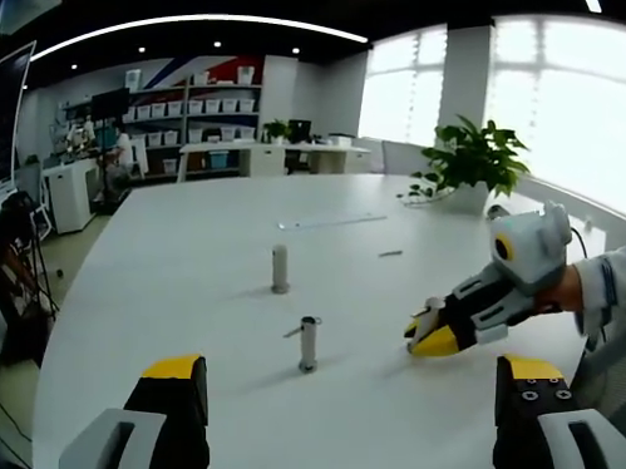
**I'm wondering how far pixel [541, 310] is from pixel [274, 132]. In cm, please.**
The distance is about 340.8 cm.

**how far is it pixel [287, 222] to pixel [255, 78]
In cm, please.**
I get 524.4 cm.

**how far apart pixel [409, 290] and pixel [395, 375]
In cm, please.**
The distance is about 17.2 cm.

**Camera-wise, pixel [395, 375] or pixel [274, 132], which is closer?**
Going with pixel [395, 375].

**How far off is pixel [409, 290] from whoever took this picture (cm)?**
38.0 cm or so.

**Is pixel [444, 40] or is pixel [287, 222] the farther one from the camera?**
Pixel [444, 40] is farther.

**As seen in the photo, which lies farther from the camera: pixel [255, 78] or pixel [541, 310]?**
Pixel [255, 78] is deeper.

